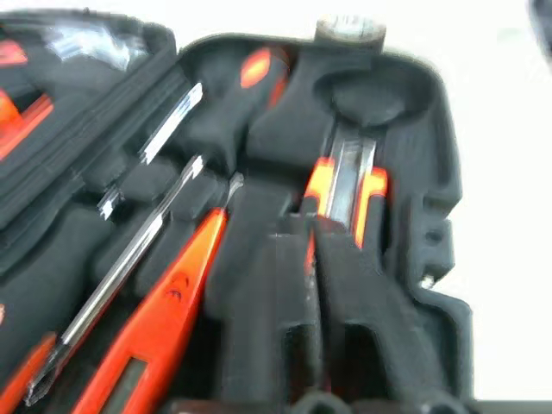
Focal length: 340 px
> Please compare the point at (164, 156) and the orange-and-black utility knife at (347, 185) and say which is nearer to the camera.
The orange-and-black utility knife at (347, 185) sits closer.
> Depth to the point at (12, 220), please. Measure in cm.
Estimated at 11.2 centimetres.
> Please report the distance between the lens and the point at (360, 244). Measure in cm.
The camera is 10.8 centimetres from the point at (360, 244).
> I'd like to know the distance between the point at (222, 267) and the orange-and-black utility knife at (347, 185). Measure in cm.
It's about 5.5 centimetres.
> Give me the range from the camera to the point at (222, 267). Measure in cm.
10.4 centimetres from the camera.
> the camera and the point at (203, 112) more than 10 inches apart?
no
